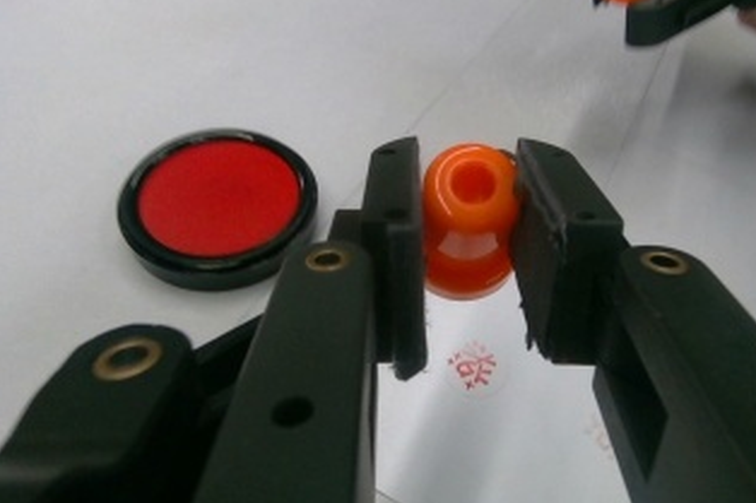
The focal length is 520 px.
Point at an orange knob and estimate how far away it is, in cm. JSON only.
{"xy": [470, 203], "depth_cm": 9.0}
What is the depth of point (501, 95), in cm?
27.2
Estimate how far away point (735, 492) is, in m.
0.041
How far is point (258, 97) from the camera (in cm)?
24.2
